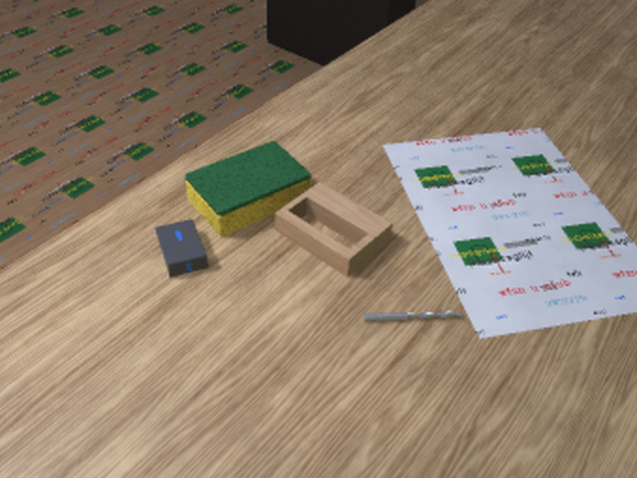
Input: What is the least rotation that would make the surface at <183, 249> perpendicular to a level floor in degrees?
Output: 89
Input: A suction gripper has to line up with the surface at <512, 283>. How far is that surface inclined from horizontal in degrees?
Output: 0
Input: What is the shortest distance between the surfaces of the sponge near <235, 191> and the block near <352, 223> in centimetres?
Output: 0.6
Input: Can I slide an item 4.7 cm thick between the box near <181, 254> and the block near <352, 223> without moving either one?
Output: yes
